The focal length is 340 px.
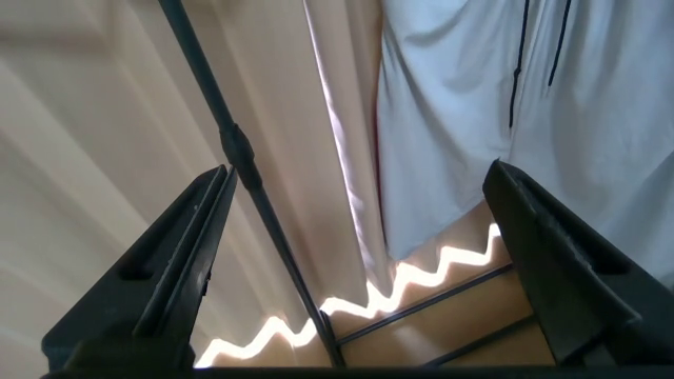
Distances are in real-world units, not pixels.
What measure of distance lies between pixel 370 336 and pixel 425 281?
0.249 metres

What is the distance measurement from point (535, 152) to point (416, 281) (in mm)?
630

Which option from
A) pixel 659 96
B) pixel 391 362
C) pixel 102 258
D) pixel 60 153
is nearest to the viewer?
pixel 659 96

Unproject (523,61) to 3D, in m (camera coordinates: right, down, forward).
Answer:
(0.290, -0.198, 0.519)

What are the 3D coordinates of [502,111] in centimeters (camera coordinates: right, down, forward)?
(29.5, -14.0, 59.6)

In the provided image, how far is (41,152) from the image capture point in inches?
22.62

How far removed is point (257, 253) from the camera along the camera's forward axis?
854mm

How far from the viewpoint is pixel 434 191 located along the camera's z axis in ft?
2.515

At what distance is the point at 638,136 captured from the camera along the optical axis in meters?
0.492

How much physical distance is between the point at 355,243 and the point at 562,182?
498 mm

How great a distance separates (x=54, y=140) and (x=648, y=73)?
0.891 metres

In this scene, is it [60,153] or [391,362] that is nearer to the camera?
[60,153]

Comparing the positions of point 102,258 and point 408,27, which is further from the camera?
point 102,258

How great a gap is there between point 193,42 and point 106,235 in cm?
47.3

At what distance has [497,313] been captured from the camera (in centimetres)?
103.8

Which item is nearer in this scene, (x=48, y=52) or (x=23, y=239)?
(x=48, y=52)

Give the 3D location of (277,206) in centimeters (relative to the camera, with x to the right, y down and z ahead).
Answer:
(-12.7, 3.6, 77.1)

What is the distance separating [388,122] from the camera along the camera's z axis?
68.1 cm

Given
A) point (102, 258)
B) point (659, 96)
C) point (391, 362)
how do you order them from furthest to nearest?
point (391, 362), point (102, 258), point (659, 96)

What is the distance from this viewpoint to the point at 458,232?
0.989m

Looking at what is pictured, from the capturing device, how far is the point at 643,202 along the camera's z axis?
0.561 meters

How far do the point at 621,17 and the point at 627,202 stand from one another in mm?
308

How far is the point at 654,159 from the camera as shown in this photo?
0.501 meters
